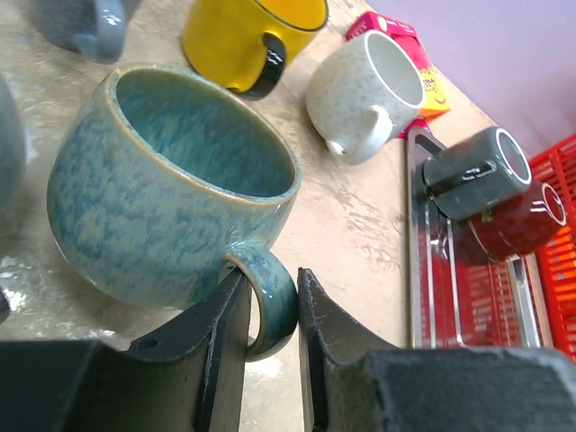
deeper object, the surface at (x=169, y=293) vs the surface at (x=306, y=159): The surface at (x=306, y=159)
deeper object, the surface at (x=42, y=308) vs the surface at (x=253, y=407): The surface at (x=253, y=407)
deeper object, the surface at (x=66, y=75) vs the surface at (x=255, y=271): The surface at (x=66, y=75)
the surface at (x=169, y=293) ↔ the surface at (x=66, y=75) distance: 0.173 meters
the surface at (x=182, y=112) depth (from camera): 0.180 meters
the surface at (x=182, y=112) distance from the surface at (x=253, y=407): 0.176 meters
